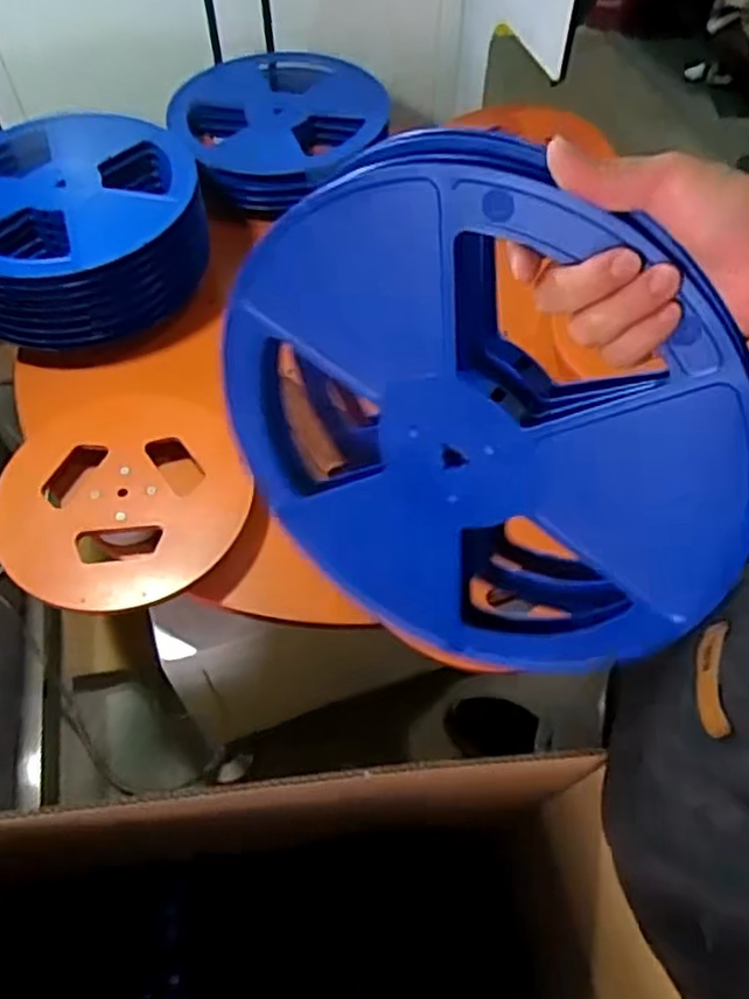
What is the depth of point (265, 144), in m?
1.125
